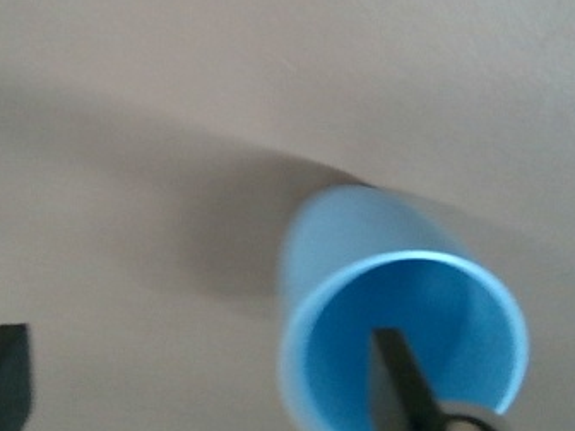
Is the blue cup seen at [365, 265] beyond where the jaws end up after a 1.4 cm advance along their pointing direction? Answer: Yes.
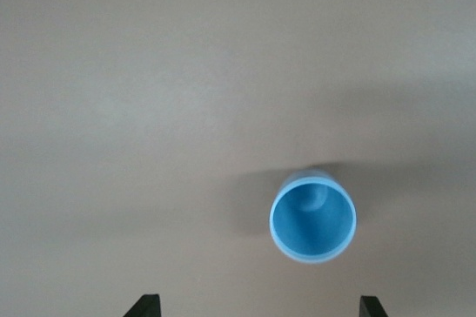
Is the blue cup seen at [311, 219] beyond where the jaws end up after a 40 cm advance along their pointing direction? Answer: No.
